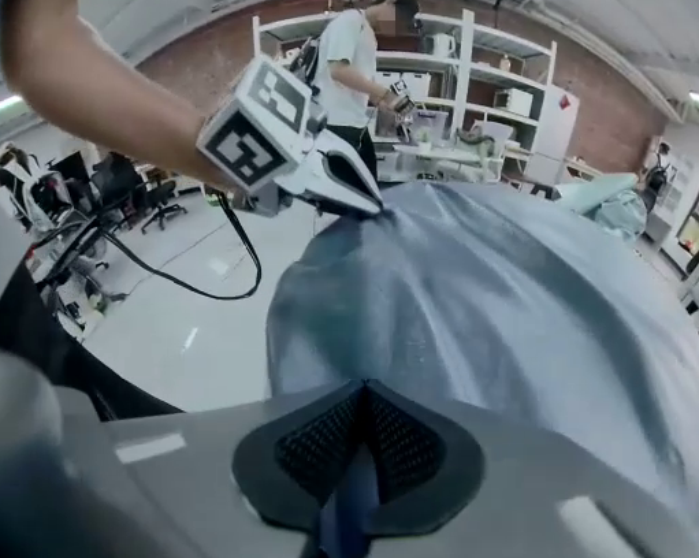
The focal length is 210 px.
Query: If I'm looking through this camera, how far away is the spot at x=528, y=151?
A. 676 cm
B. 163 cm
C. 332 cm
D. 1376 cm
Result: B. 163 cm
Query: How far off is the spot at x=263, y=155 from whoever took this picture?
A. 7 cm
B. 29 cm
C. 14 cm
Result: C. 14 cm
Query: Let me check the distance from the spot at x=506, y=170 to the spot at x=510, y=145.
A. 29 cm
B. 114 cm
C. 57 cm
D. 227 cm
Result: A. 29 cm
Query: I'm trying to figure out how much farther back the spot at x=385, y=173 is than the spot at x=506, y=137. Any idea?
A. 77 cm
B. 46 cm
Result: A. 77 cm
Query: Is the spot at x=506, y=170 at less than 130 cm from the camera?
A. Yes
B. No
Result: B. No
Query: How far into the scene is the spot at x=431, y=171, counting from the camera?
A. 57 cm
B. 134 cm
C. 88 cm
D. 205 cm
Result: D. 205 cm
